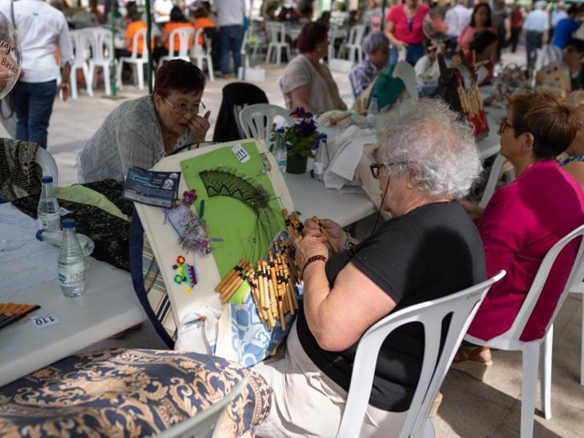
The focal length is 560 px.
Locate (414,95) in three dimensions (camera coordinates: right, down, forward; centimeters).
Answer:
(89, -89, 406)

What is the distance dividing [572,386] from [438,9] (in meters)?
11.8

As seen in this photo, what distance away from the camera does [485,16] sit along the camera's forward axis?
7.32 metres

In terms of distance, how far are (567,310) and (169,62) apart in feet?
8.68

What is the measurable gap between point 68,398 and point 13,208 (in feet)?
3.97

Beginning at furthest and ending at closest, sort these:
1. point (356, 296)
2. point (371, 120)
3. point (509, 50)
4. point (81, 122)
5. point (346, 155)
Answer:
point (509, 50)
point (81, 122)
point (371, 120)
point (346, 155)
point (356, 296)

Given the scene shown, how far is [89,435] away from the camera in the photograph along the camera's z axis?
1.10 meters

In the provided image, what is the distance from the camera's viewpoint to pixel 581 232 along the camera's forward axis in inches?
76.8

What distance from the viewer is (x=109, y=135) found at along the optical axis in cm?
277

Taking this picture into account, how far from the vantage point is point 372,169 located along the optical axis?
1.87 m

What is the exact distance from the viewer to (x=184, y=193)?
1.70 m

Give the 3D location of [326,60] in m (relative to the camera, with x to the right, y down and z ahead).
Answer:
(0.78, -3.62, 12.72)

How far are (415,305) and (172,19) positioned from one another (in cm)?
914

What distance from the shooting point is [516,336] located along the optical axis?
2.12 metres

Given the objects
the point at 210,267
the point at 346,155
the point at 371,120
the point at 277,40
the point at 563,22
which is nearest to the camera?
the point at 210,267

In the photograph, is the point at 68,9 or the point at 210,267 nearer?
the point at 210,267

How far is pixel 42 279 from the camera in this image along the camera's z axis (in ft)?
5.61

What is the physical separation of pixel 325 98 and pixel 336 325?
339 centimetres

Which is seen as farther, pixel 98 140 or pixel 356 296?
pixel 98 140

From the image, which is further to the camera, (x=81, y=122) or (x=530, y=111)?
(x=81, y=122)

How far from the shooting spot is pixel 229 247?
1.76 meters

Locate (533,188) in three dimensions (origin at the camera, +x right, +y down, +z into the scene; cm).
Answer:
(87, -11, 203)

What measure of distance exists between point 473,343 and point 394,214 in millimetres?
765
